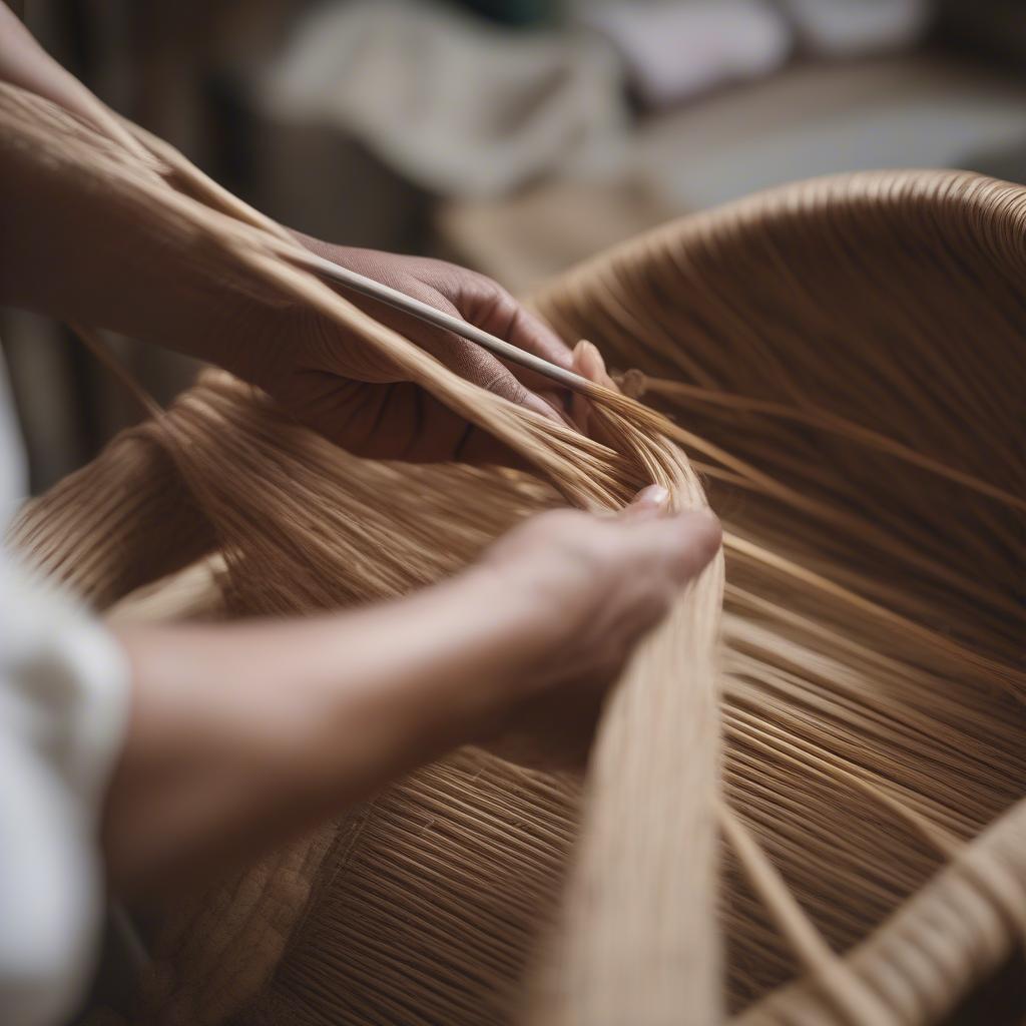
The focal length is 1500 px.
What's the distance from my viewpoint to the thin metal needle, in cm? Answer: 64
